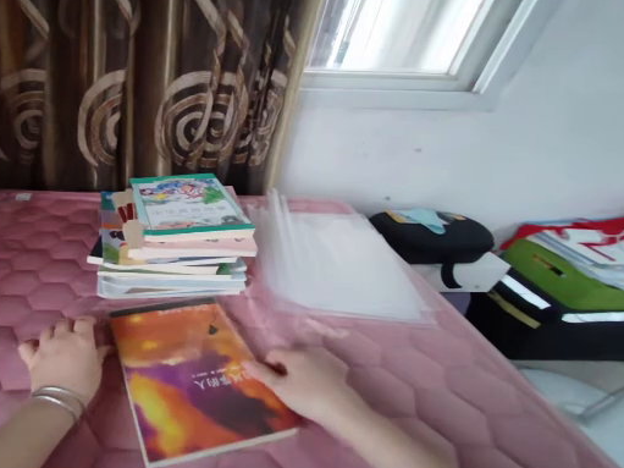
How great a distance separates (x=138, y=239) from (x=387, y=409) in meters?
0.36

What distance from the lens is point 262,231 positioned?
73.0 centimetres

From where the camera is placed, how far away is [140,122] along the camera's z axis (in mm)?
726

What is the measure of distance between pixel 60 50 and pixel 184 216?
20.04 inches

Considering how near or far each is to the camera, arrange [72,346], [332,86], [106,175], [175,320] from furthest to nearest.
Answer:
[332,86]
[106,175]
[175,320]
[72,346]

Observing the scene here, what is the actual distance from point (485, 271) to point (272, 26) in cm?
103.5

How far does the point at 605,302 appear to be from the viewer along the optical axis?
1.53m

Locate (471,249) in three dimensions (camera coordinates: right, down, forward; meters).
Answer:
(0.386, 0.043, 1.289)

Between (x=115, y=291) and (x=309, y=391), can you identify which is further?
(x=115, y=291)

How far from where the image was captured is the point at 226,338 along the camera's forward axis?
1.633ft

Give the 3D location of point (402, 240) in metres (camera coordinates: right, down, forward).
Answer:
(0.216, 0.015, 1.218)

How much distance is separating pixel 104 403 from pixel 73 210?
0.49m

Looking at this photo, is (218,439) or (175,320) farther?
(175,320)

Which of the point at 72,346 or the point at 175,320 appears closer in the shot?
the point at 72,346

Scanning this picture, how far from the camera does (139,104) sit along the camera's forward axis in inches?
27.39

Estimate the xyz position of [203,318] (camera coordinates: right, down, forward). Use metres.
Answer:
(-0.138, 0.149, 0.516)

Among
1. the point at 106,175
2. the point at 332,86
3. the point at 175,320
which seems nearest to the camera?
the point at 175,320

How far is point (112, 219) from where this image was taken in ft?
1.88

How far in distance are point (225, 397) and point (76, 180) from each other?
651mm

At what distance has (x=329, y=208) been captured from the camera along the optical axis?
3.019ft

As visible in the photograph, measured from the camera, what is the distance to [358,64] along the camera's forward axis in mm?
1330

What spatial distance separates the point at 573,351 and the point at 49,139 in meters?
1.82

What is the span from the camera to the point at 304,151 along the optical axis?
3.483ft
